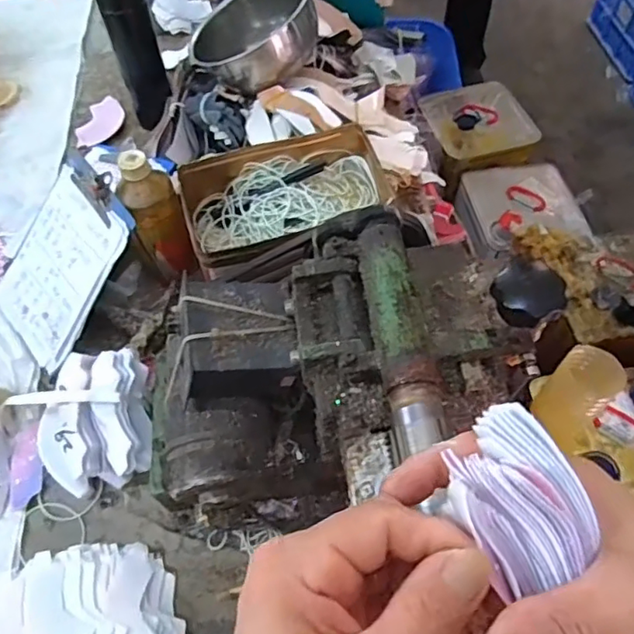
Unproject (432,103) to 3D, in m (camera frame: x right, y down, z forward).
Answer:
(0.293, -0.540, 1.408)

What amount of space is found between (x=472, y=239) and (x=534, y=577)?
1114 mm

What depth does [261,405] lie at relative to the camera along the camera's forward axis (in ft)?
1.593

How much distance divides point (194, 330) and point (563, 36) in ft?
6.881

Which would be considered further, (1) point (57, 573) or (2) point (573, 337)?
(2) point (573, 337)

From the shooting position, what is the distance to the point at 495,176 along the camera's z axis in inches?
50.92

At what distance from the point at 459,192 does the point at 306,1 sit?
0.695 m

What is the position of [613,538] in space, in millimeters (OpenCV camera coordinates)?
(105, 78, 201)

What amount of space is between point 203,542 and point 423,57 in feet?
5.488

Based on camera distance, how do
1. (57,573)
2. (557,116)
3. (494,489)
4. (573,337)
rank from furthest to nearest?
(557,116)
(573,337)
(57,573)
(494,489)

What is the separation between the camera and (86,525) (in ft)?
1.895

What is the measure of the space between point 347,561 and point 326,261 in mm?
279

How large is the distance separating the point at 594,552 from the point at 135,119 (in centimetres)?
87.4

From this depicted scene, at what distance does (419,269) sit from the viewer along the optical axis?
45.9cm

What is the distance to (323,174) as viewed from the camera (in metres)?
0.687

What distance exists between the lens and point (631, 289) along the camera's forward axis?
1.107 m

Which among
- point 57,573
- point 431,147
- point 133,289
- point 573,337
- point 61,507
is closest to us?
point 57,573

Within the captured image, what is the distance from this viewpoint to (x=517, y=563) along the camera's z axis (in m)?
0.199

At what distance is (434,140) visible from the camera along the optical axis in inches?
52.94

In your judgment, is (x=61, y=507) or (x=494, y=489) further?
(x=61, y=507)

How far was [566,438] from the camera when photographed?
0.941 m

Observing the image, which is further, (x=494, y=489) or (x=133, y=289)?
(x=133, y=289)

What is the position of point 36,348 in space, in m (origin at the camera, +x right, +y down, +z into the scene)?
(-0.336, 0.038, 0.669)
